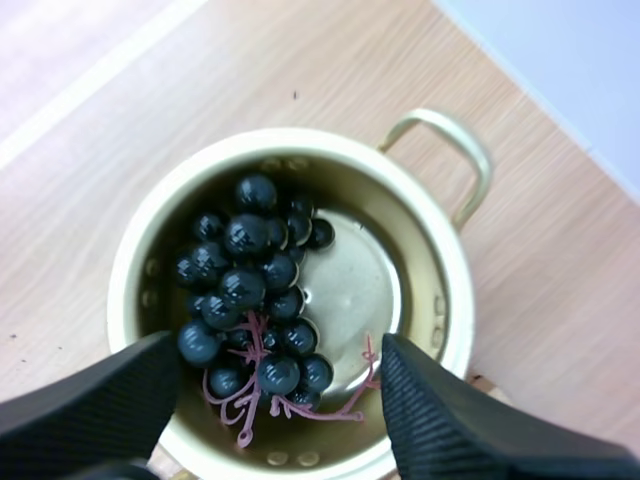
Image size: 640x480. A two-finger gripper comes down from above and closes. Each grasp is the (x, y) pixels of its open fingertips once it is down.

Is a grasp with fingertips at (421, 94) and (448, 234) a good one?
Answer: No

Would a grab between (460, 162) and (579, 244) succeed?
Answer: No

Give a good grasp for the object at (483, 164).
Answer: [[369, 129], [502, 196]]

